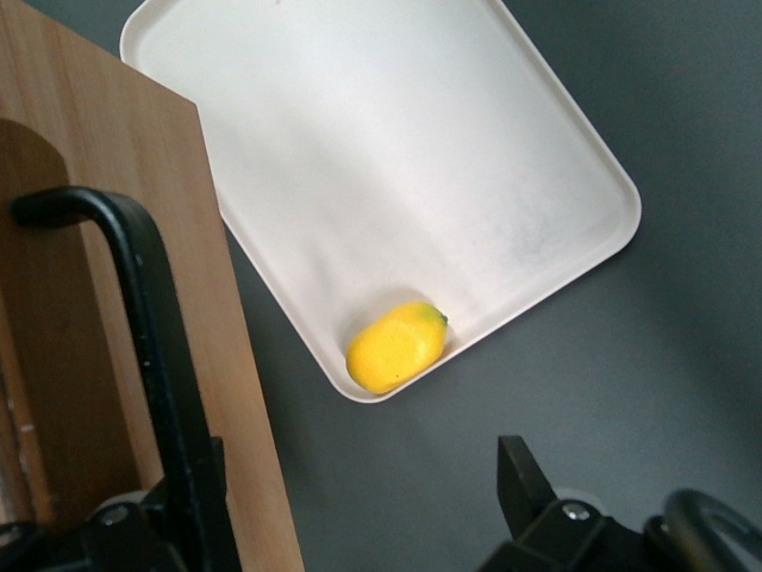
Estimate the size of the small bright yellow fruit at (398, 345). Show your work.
True size ≈ 8.1 cm
Endpoints: (352, 378), (443, 315)
Size in the image = √((443 - 352)² + (378 - 315)²) = 111 px
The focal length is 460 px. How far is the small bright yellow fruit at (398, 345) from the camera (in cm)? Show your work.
Depth = focal length × true size / size in the image = 460 × 8.1 / 111 = 33.6 cm
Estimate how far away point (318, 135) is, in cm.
36.6
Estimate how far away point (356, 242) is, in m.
0.367
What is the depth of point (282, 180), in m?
0.375
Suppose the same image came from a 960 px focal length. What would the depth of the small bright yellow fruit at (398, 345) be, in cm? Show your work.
Depth = focal length × true size / size in the image = 960 × 8.1 / 111 = 70.1 cm
